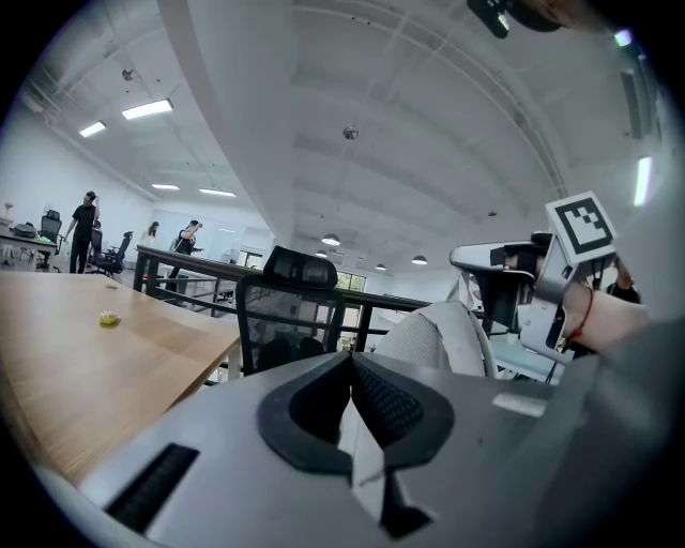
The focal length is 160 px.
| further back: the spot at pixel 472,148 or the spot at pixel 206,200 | the spot at pixel 206,200 |
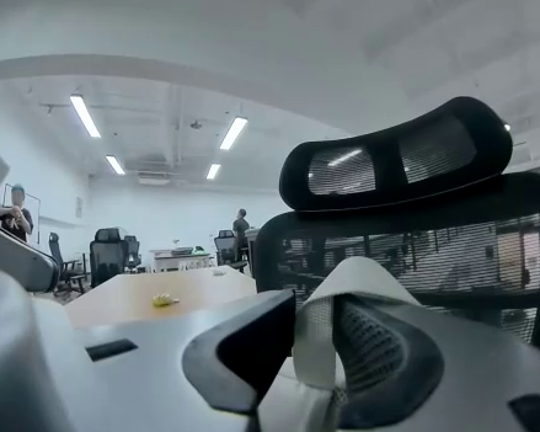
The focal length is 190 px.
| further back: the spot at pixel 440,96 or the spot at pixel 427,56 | the spot at pixel 440,96 |
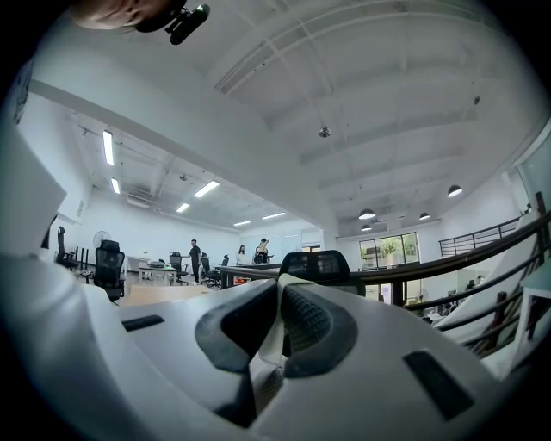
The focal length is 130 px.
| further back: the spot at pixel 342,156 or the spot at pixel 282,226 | the spot at pixel 282,226 |
